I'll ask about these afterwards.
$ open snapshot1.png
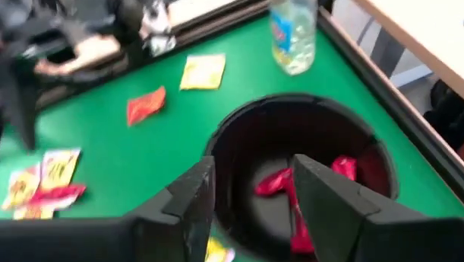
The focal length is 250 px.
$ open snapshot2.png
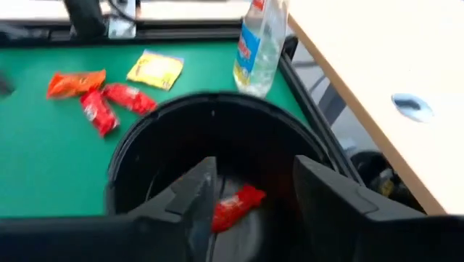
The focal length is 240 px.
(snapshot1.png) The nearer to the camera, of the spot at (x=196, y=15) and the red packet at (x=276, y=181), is the red packet at (x=276, y=181).
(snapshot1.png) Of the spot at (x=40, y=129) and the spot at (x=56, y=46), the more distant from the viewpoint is the spot at (x=40, y=129).
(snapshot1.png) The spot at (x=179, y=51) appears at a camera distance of 0.531 meters.
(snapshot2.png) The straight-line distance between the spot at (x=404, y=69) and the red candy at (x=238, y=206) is 0.471 meters.
